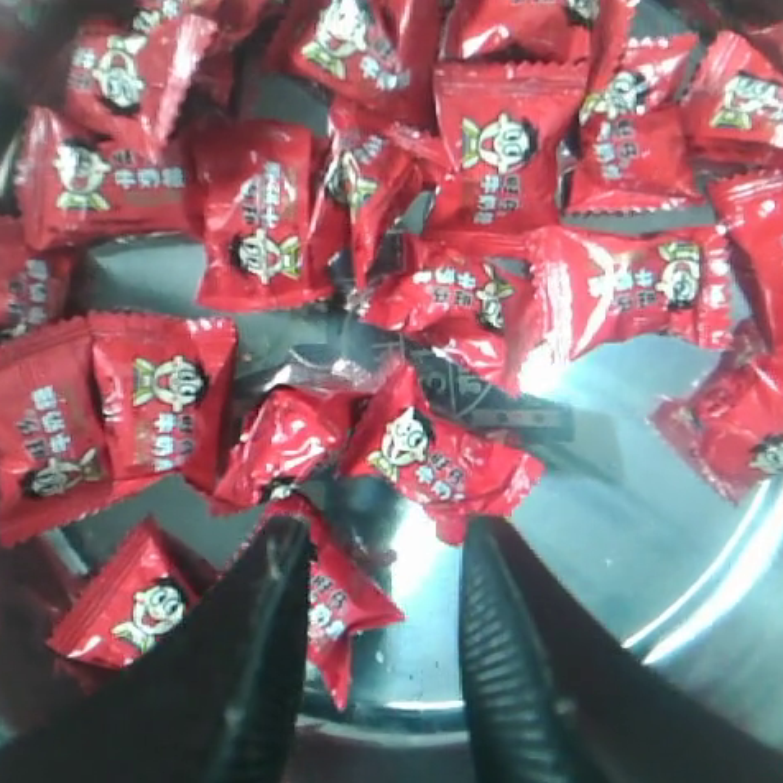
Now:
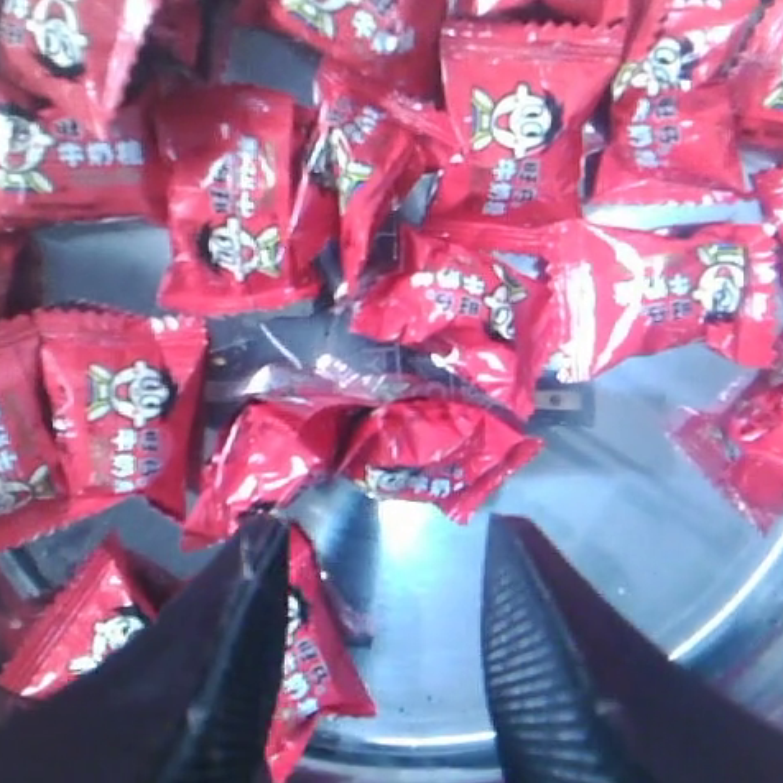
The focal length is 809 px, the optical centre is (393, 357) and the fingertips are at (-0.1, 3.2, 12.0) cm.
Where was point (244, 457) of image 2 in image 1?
[268, 436]
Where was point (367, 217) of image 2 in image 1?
[374, 225]
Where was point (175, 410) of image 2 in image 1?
[207, 398]
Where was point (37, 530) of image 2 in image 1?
[84, 509]
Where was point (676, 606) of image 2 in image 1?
[660, 573]
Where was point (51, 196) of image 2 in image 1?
[108, 214]
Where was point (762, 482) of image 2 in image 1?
[727, 453]
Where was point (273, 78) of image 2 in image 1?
[293, 114]
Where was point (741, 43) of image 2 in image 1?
[689, 75]
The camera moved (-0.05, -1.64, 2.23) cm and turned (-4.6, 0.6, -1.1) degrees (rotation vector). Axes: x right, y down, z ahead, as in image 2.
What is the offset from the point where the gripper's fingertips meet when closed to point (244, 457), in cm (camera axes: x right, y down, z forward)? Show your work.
In image 1: (268, 436)
Lens distortion: small
Corrected for the turn = (268, 436) rotated by (4.6, -0.6, 1.1) degrees = (259, 368)
Parallax in y = 368 - 457 = -89 px
Pixels from centre = 368 - 357 = 11 px
Depth = (focal length * move down - pixels from centre * move ahead) / parallax = (809 * (-1.64) - 11 * 2.23) / (-89) = (-1326.76 - 24.53) / (-89) = -1351.29 / (-89) = 15.2 cm
Right of the camera = (x - centre x) * depth / focal length = (244 - 393) * 15.2 / 809 = -2.8 cm
Down from the camera = (y - centre y) * depth / focal length = (457 - 357) * 15.2 / 809 = 1.9 cm
Offset = (right, down, depth) - fingertips = (-2.8, 1.9, 15.2) - (-0.1, 3.2, 12.0) = (-2.7, -1.3, 3.2) cm
Between the fingers? no
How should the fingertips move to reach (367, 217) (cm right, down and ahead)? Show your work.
In image 1: (374, 225)
Lens distortion: small
Corrected for the turn = (374, 225) rotated by (4.6, -0.6, 1.1) degrees = (368, 157)
Parallax in y = 157 - 217 = -60 px
Pixels from centre = 157 - 357 = -200 px
Depth = (focal length * move down - pixels from centre * move ahead) / parallax = (809 * (-1.64) - (-200) * 2.23) / (-60) = (-1326.76 - (-446)) / (-60) = -880.76 / (-60) = 14.7 cm
Right of the camera = (x - centre x) * depth / focal length = (367 - 393) * 14.7 / 809 = -0.5 cm
Down from the camera = (y - centre y) * depth / focal length = (217 - 357) * 14.7 / 809 = -2.5 cm
Offset = (right, down, depth) - fingertips = (-0.5, -2.5, 14.7) - (-0.1, 3.2, 12.0) = (-0.4, -5.7, 2.7) cm
Between the fingers? no
